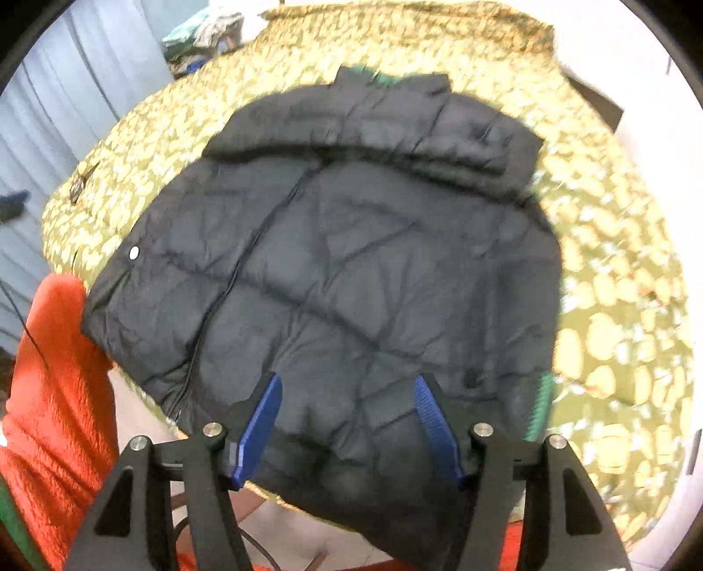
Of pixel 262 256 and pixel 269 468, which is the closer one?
pixel 269 468

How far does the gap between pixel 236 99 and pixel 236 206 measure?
47.8cm

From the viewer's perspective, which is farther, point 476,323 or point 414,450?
point 476,323

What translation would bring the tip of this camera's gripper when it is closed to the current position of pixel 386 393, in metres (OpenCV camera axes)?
(0.023, 0.019, 0.029)

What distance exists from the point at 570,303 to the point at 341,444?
0.798 ft

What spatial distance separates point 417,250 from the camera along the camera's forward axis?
204 millimetres

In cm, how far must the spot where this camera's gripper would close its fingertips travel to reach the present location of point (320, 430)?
5.2

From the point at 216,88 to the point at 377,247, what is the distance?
85.3 cm

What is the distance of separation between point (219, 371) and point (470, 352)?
0.574ft

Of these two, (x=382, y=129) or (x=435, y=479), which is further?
(x=382, y=129)

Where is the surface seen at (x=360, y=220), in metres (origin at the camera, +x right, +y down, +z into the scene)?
(0.012, -0.070, 0.220)

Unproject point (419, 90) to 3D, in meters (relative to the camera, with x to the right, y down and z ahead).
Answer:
(0.122, -0.356, 0.333)

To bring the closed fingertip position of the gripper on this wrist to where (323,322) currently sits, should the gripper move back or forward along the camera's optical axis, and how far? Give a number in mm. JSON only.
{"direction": "forward", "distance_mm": 54}

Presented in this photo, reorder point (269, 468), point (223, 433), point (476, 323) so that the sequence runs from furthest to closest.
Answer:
1. point (476, 323)
2. point (269, 468)
3. point (223, 433)

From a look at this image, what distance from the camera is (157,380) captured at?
7.11 inches

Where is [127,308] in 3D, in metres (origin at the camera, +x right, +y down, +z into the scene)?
(-0.242, 0.006, 0.224)

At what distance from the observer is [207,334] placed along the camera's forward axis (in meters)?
0.19

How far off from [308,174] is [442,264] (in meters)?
0.17

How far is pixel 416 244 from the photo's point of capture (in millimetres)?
206

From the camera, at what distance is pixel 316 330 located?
18.1cm

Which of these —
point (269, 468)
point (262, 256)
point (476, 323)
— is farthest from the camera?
point (262, 256)

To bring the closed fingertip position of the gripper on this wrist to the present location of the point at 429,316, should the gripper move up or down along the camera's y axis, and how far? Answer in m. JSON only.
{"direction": "up", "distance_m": 0.028}

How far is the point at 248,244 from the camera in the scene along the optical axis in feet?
0.74

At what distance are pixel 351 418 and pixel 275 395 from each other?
7.0 centimetres

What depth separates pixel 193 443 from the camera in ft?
0.20

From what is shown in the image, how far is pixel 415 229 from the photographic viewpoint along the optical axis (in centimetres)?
21.3

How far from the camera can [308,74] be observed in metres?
0.49
